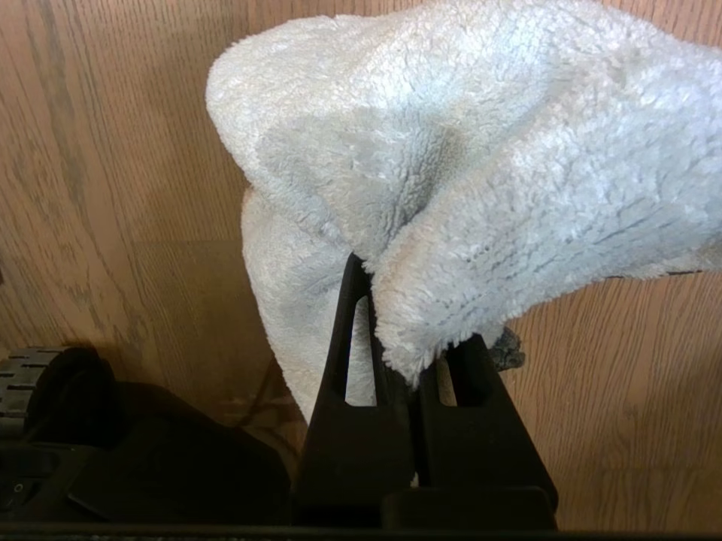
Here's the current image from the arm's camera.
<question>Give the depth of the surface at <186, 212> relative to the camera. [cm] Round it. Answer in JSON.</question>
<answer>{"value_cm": 46}</answer>
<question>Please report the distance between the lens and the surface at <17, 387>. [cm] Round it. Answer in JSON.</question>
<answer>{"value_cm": 42}</answer>
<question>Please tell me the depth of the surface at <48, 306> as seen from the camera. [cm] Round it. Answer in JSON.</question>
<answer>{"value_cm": 50}</answer>
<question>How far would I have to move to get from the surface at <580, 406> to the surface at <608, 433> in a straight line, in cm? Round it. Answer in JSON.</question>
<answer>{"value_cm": 5}</answer>
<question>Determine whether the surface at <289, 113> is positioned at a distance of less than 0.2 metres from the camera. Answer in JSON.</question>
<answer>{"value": true}</answer>
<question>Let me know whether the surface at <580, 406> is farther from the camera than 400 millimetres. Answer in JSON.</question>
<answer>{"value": true}</answer>
